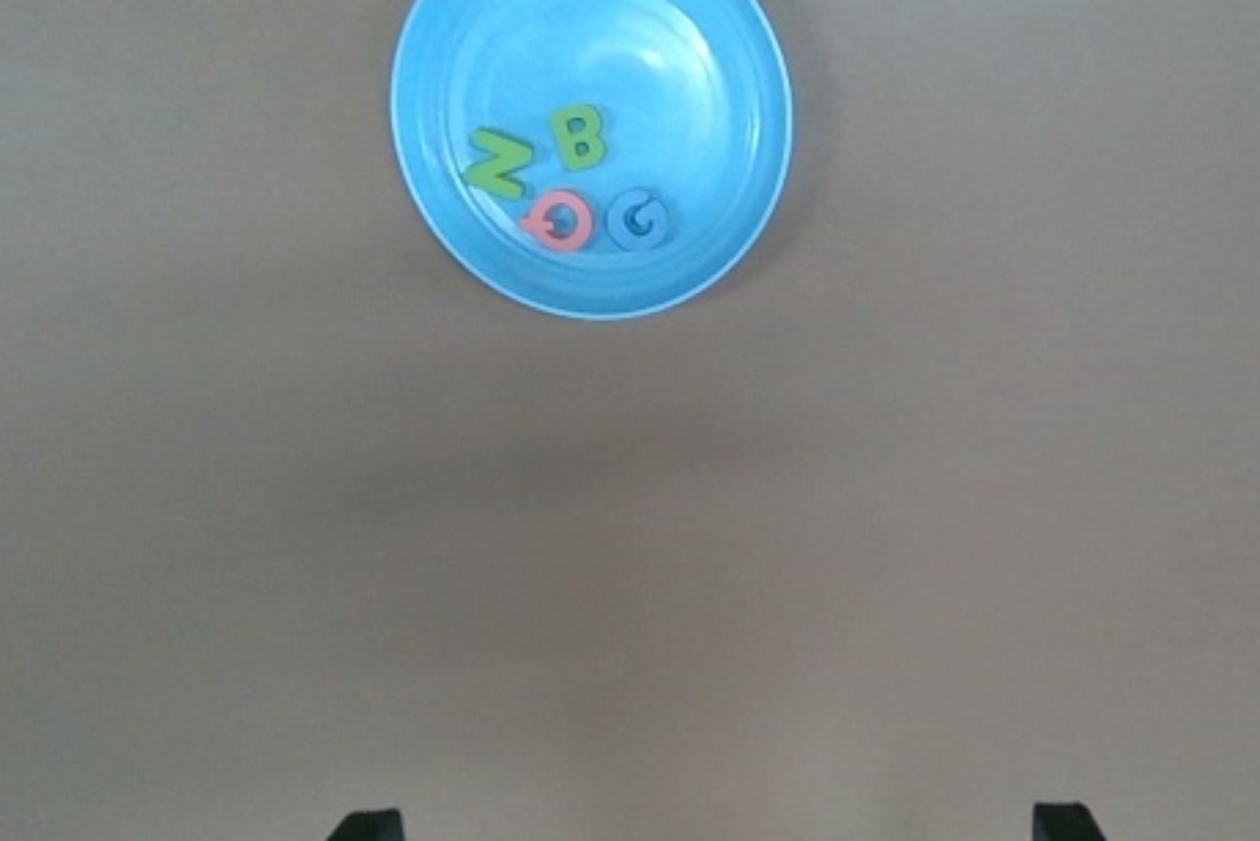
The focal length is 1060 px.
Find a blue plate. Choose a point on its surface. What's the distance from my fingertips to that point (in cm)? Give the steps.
Where the fingertips would meet: at (720, 826), depth: about 16.4 cm
Blue plate: at (593, 80), depth: about 53.5 cm
Ahead = object depth - fingertip depth = 53.5 - 16.4 = 37.1 cm
Right of the fingertips: about -8.9 cm
Down from the fingertips: about -24.1 cm
Straight-line distance = sqrt(ahead^2 + right^2 + down^2) = sqrt(37.1^2 + (-8.9)^2 + (-24.1)^2) = 45.1 cm
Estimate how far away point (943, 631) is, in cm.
63.8
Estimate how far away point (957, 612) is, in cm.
63.4
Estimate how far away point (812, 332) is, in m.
0.579
